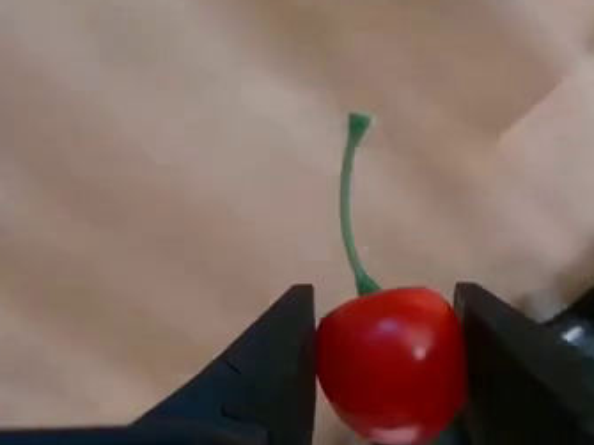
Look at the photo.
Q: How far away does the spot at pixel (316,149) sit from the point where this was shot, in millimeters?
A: approximately 194mm
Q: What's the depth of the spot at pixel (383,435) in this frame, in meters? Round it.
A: approximately 0.09m
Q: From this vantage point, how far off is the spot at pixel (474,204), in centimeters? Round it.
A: approximately 21cm
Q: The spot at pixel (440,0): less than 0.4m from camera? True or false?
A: true
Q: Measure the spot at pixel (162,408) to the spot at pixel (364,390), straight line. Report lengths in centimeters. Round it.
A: approximately 3cm
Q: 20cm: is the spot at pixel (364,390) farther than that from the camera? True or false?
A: false
